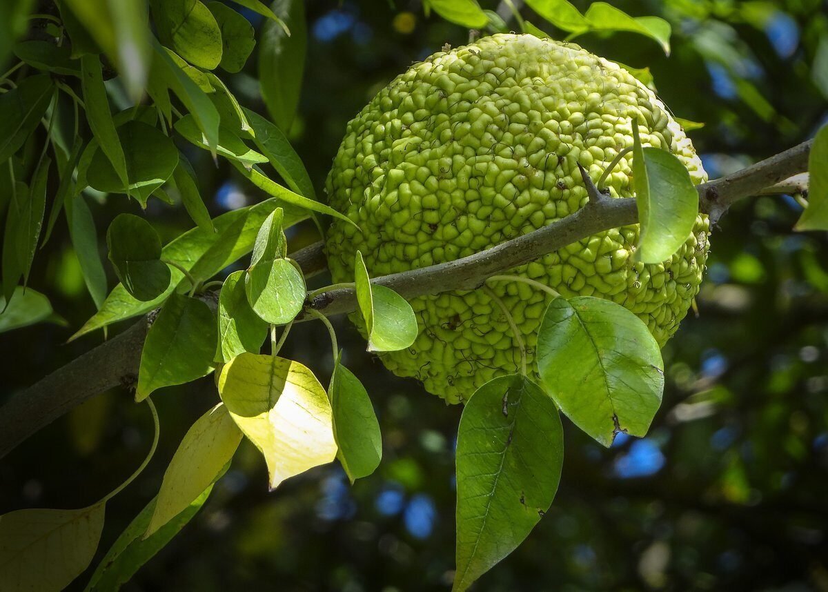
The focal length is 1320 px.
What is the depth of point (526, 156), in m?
0.429
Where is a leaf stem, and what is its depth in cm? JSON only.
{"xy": [510, 326], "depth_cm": 42.1}
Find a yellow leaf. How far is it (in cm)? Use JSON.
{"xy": [280, 412], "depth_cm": 36.0}
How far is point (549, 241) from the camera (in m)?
0.382
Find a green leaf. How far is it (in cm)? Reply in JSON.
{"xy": [194, 255], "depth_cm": 46.8}
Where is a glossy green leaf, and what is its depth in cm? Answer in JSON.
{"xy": [599, 366], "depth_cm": 37.6}
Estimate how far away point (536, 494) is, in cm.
37.2
